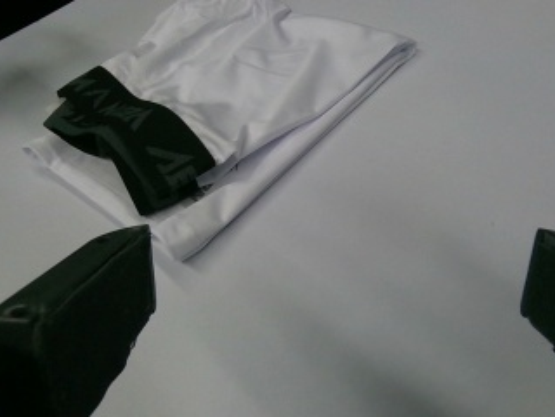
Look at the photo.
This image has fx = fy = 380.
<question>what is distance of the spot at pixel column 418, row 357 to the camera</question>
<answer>~5.5 in.</answer>
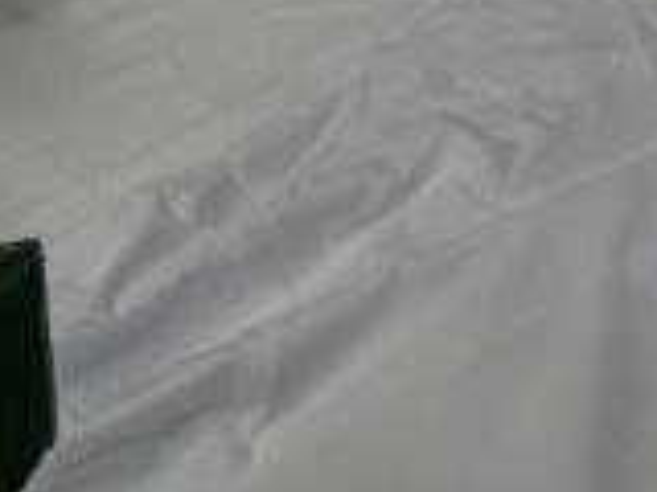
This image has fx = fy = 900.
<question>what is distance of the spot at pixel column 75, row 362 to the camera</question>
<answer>~10.3 in.</answer>
